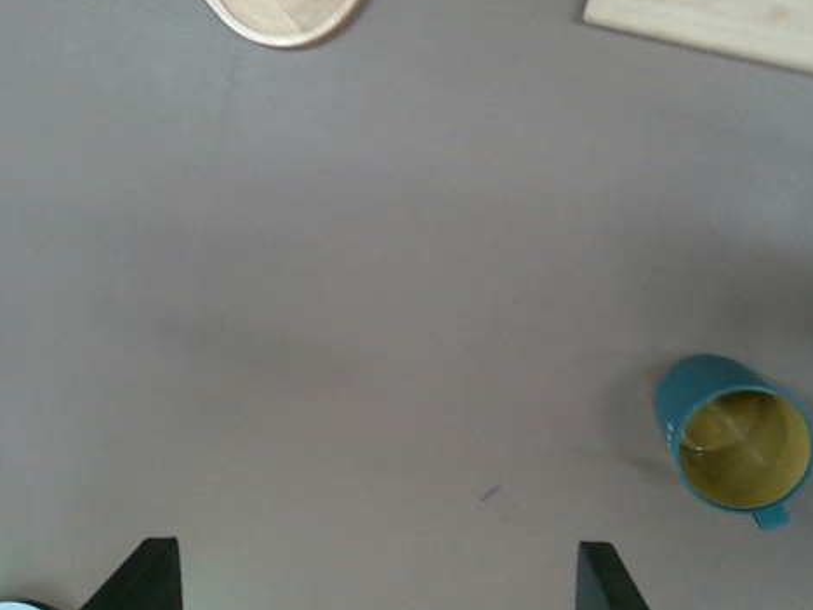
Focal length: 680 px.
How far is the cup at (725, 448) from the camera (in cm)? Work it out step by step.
Real size ≈ 8.7 cm
Endpoints: (701, 500), (759, 377)
Size in the image = √((759 - 701)² + (500 - 377)²) = 136 px
Depth = focal length × real size / size in the image = 680 × 8.7 / 136 = 43.5 cm
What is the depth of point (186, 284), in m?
0.564
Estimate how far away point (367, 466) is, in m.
0.562
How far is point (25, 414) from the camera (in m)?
0.616
